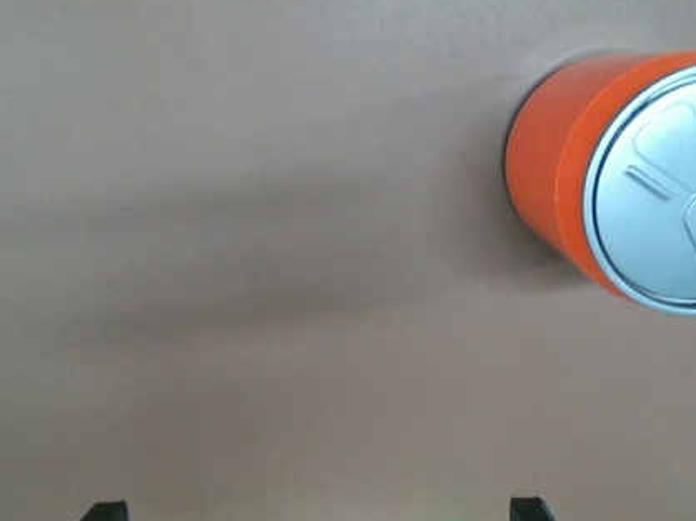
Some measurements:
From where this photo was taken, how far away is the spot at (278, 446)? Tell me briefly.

69.0cm.

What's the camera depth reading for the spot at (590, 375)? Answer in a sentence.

It's about 65.7cm away.

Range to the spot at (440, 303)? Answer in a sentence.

It's 64.1cm away.

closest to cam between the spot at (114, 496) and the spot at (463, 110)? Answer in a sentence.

That would be the spot at (463, 110).

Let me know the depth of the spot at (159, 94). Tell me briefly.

Somewhere near 59.2cm.

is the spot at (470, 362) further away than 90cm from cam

No.

